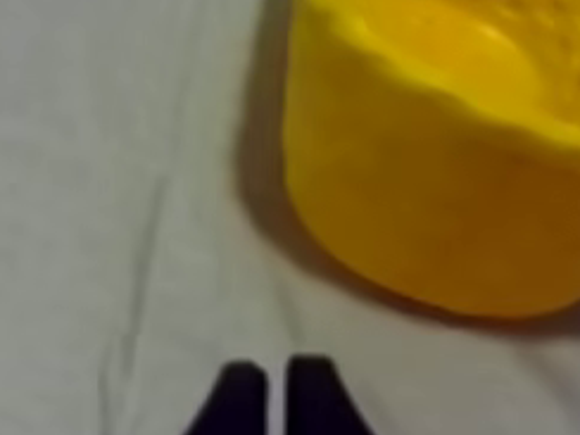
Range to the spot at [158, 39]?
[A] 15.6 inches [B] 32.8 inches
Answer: A
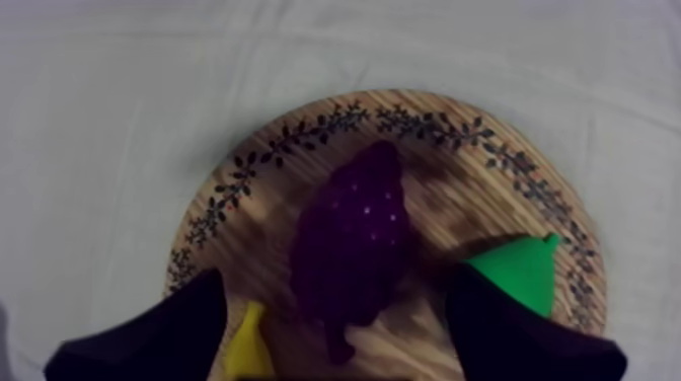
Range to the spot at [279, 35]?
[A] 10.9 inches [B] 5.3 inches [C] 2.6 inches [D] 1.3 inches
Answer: A
